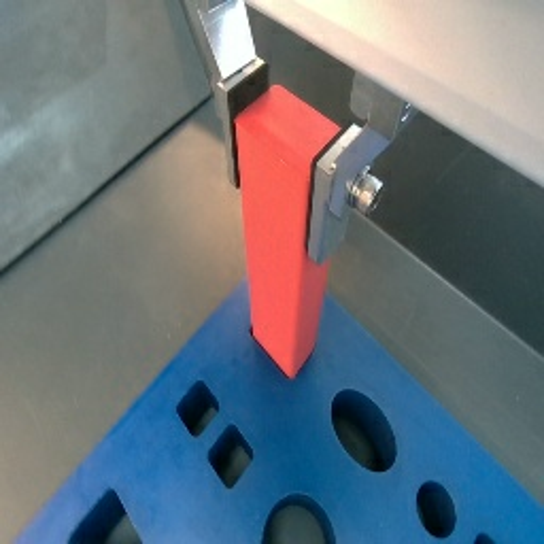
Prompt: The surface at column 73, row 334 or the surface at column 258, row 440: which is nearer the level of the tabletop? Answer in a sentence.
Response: The surface at column 73, row 334 is lower.

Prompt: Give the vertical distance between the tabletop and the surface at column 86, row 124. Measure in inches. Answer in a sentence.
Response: Its height is 1.5 inches.

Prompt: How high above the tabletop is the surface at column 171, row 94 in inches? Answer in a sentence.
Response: Its height is 0.8 inches.

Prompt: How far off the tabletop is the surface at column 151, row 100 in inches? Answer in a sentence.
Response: Its height is 0.9 inches.

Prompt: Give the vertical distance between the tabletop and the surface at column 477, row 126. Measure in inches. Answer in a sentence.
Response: Its height is 8.9 inches.

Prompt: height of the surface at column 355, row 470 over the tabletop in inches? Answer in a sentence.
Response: It's 2.1 inches up.

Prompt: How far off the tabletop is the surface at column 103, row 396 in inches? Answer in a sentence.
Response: It's 0.0 inches up.

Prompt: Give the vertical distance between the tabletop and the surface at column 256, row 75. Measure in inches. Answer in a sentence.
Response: Its height is 7.7 inches.

